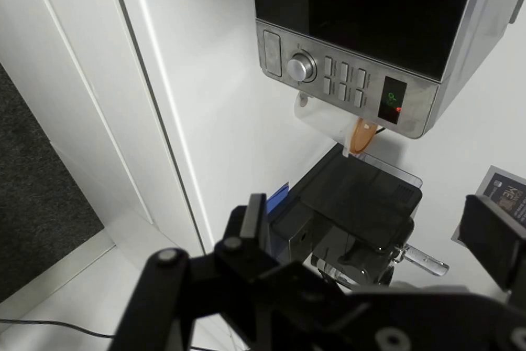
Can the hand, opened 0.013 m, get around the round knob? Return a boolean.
False
